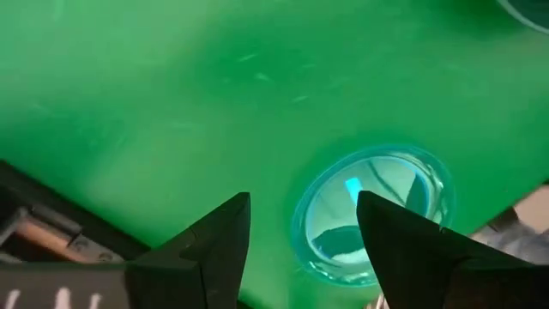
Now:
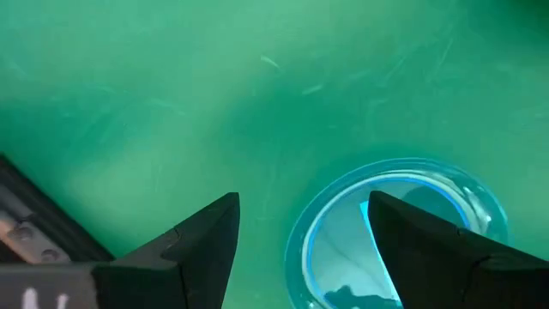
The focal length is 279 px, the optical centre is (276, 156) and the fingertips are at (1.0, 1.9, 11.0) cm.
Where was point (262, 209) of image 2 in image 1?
[267, 194]
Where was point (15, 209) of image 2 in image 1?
[64, 226]
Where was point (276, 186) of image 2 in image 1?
[276, 176]
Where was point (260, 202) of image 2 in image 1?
[264, 190]
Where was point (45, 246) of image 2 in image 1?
[100, 252]
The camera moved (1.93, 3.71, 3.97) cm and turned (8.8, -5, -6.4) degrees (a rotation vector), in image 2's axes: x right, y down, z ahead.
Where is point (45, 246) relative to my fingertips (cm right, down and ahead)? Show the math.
Same point in image 1: (100, 252)
Lens distortion: small
Corrected for the turn = (100, 252) rotated by (-8.8, 5, 6.4) degrees = (111, 277)
Parallax in x = 111 − 45 = 66 px
Pixels from centre = 111 − 276 = -165 px
Depth = (focal length × move right − pixels from centre × move ahead) ÷ parallax = (279 × 1.93 − (-165) × 3.97) ÷ 66 = (538.47 − (-655.05)) ÷ 66 = 1193.52 ÷ 66 = 18.1 cm
Right of the camera ≈ -15.2 cm
Down from the camera ≈ 5.9 cm
From the fingertips = (right, down, depth) − fingertips = (-15.2, 5.9, 18.1) − (1.0, 1.9, 11.0) = (-16.2, 4.0, 7.1) cm
Between the fingers? no
